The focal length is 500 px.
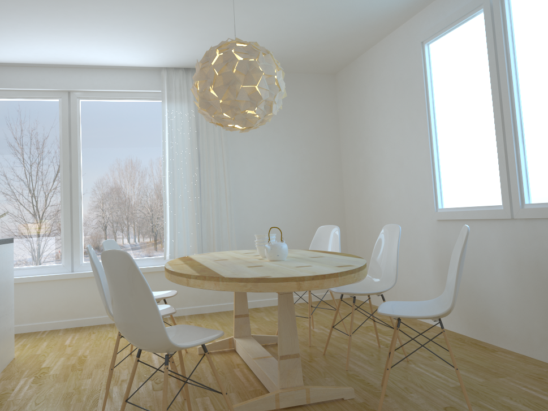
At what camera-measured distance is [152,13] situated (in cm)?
398

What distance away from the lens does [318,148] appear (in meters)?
5.97

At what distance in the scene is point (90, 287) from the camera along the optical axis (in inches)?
206

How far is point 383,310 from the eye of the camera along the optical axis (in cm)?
274

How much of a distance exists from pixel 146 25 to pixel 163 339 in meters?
3.04

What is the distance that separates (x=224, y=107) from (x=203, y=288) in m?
1.20

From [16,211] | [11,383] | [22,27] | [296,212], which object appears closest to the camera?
[11,383]

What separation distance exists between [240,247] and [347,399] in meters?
3.06

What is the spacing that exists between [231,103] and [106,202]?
2796 millimetres

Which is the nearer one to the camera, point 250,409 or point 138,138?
point 250,409

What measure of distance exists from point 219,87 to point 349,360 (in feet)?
6.63

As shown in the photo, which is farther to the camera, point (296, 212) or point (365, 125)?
point (296, 212)

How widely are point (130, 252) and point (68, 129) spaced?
4.81 feet

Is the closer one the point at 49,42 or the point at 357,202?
the point at 49,42

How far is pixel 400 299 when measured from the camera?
16.0 feet

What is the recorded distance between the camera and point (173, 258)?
5.38 metres

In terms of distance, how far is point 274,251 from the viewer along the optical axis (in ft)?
10.2

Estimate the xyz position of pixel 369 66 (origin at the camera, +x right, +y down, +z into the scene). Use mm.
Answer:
(1008, -1474, 5211)

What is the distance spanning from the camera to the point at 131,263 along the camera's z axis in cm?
210

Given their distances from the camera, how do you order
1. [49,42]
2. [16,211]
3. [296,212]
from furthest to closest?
[296,212] → [16,211] → [49,42]

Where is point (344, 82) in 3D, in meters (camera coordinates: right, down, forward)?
(0.84, -1.46, 5.83)

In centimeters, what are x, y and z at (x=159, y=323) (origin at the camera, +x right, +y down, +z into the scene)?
(-47, 49, 211)

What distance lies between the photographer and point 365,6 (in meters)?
4.07
